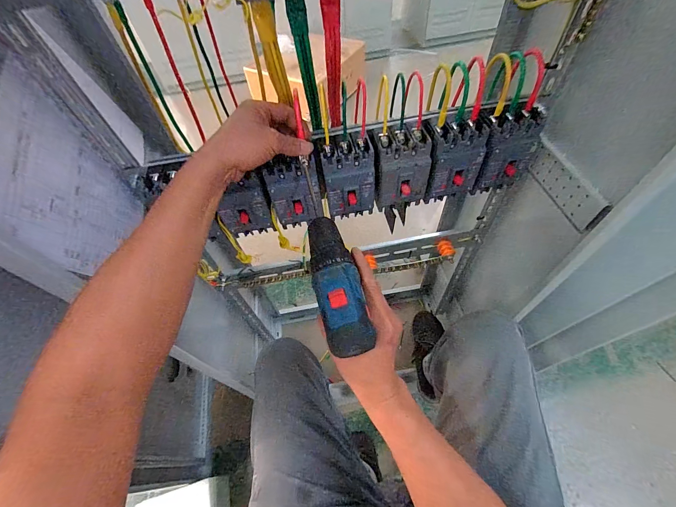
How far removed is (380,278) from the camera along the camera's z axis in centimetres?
132.5

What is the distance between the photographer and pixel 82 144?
15.19 inches

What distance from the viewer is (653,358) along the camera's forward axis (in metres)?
1.039

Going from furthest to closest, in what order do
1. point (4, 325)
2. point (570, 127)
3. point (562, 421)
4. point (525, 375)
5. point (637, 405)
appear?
point (637, 405) → point (562, 421) → point (570, 127) → point (525, 375) → point (4, 325)

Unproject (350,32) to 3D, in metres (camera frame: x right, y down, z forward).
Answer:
(0.097, -1.714, 2.293)

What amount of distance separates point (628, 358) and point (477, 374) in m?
1.085

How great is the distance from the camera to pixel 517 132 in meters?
0.432

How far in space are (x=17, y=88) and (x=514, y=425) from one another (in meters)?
0.703

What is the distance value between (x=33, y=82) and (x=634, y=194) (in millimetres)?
714

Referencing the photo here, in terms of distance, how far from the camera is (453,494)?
30.1 centimetres

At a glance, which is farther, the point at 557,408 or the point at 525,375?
the point at 557,408

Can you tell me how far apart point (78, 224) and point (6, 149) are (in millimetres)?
93

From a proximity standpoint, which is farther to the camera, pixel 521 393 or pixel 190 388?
pixel 190 388

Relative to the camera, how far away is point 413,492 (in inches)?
12.76

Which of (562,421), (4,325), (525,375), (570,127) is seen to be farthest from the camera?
(562,421)

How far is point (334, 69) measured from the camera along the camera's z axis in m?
0.361

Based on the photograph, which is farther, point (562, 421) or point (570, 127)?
point (562, 421)

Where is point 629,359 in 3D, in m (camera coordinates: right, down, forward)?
(1.049, 0.382, 1.063)

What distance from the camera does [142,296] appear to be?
259 millimetres

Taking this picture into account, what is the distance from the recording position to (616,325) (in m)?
0.718

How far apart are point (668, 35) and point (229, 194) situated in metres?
0.565

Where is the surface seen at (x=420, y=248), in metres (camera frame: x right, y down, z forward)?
(0.204, -0.013, 0.732)

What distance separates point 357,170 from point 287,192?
0.109 metres
